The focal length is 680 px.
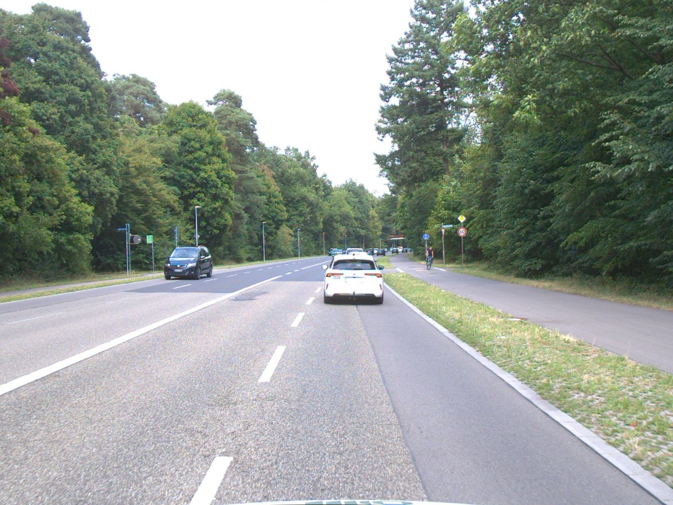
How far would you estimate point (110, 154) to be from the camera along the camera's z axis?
43.0m

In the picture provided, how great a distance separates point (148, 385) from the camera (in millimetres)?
7670

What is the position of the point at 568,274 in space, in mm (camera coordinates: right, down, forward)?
(10757, 950, 31787)

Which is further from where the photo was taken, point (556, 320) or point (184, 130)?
point (184, 130)

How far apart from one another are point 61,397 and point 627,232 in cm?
2094

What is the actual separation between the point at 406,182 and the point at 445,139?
5.76 metres

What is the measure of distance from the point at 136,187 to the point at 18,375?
48081 millimetres

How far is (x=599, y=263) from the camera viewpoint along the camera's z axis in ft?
84.3

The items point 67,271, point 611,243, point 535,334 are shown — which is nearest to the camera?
point 535,334

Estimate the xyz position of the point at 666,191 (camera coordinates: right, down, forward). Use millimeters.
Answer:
(8638, -1526, 17967)

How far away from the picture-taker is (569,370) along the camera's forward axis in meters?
8.63

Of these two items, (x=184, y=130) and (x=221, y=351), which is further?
(x=184, y=130)

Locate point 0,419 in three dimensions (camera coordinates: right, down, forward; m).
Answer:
(-3.05, 1.44, 6.12)

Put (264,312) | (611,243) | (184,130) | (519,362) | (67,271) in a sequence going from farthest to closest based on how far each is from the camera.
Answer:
(184,130), (67,271), (611,243), (264,312), (519,362)

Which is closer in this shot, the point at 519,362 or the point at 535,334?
the point at 519,362

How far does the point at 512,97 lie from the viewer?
22234 millimetres

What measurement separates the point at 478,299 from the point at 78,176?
90.6 ft

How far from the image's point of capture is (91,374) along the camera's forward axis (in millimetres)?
8313

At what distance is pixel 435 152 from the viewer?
6947cm

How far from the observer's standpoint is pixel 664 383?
7.46 meters

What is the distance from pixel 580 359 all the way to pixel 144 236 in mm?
51111

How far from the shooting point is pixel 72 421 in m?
6.04

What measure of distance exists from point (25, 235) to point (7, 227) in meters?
3.50
